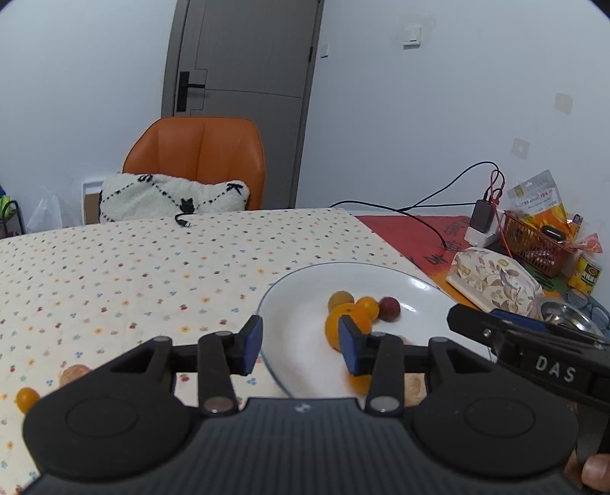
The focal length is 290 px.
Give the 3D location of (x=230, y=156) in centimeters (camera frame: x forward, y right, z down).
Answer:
(81.1, -21.7, -29.8)

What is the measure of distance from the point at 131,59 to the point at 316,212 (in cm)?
142.9

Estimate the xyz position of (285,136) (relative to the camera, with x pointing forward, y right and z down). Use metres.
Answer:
(1.644, -0.103, -0.731)

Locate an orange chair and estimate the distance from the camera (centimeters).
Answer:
[198,156], 83.0 centimeters

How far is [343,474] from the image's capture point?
0.128 feet

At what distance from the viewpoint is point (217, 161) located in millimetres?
823

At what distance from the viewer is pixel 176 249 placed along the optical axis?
355 millimetres

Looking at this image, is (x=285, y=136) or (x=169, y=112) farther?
(x=285, y=136)

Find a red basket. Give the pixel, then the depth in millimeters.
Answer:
(534,236), 480 millimeters

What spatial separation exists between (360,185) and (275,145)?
67.5 centimetres

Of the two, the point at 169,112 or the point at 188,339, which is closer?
the point at 188,339

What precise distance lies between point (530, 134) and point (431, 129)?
382mm

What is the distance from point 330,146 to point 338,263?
1290mm

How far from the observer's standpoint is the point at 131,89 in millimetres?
1122

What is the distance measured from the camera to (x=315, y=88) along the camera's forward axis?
1.50m

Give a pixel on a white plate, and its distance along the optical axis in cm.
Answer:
[412, 289], 28.6 cm

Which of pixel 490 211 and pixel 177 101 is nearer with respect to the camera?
pixel 490 211

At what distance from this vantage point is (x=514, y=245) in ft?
1.77

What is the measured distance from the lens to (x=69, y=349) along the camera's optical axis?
17.7 cm

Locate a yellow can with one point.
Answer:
(588,272)

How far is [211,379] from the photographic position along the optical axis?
0.07 metres
